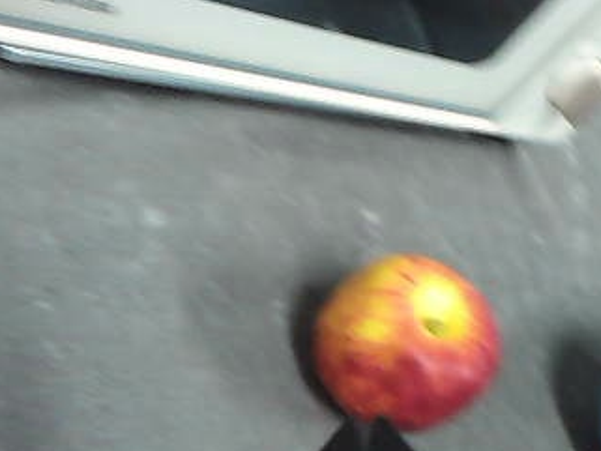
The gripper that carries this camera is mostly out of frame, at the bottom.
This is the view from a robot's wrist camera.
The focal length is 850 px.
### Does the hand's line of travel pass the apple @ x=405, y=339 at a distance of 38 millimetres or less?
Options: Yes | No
No

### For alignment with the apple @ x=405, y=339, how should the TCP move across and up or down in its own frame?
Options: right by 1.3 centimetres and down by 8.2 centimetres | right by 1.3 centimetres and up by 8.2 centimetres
right by 1.3 centimetres and down by 8.2 centimetres

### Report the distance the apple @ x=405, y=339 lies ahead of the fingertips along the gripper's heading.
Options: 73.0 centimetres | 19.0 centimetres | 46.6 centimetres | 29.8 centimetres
19.0 centimetres

